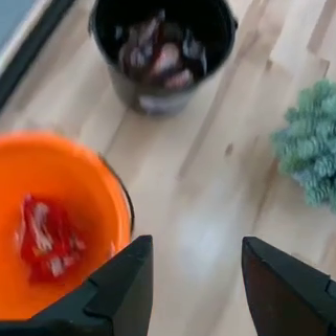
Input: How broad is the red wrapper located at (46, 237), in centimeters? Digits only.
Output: 6.0
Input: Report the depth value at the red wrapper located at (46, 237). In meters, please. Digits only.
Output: 0.364
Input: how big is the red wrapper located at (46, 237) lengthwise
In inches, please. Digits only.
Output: 3.8
